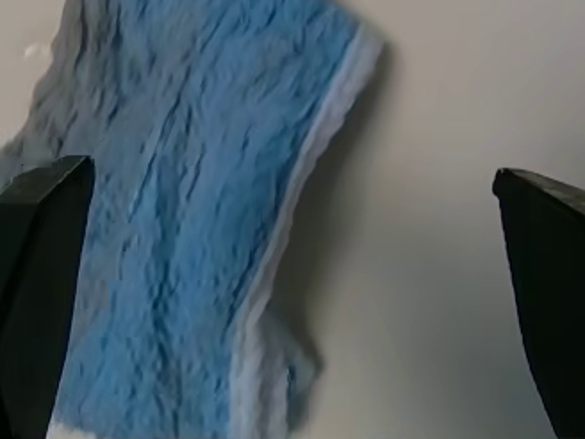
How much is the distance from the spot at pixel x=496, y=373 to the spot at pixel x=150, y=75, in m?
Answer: It's about 0.12 m.
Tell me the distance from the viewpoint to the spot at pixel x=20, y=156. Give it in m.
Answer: The spot at pixel x=20, y=156 sits about 0.21 m away.
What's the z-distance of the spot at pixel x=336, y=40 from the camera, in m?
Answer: Estimated at 0.19 m.
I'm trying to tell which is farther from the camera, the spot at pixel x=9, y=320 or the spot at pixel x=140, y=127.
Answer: The spot at pixel x=140, y=127 is the farther one.
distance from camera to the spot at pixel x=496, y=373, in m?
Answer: Roughly 0.19 m from the viewpoint.
